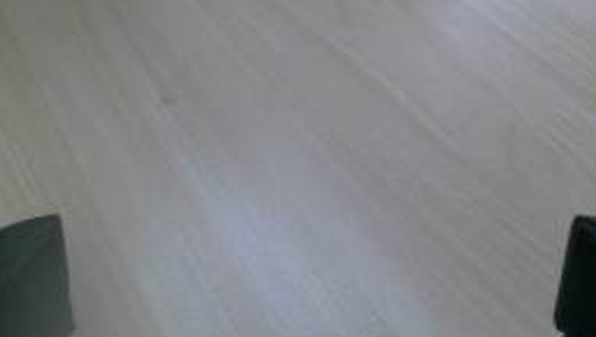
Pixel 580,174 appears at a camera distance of 18.0 cm.
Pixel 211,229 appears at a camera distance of 16.7 cm.
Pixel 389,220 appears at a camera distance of 16.9 cm.
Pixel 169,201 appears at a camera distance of 17.4 cm.
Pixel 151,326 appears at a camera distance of 14.6 cm.
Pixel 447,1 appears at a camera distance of 23.8 cm.
